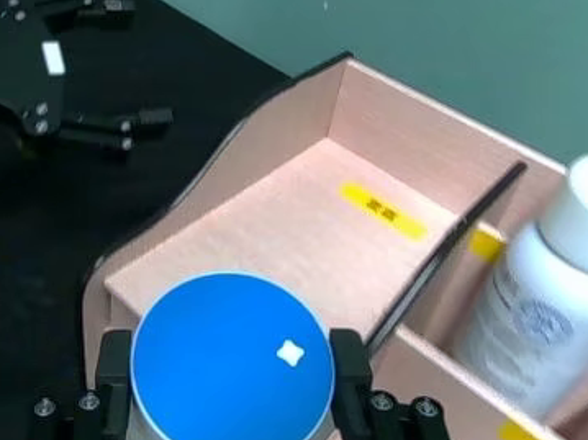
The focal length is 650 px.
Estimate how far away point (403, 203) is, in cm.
34.9
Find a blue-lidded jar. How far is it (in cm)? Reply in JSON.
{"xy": [257, 424], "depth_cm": 13.9}
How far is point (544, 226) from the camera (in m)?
0.214
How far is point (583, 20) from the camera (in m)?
0.406
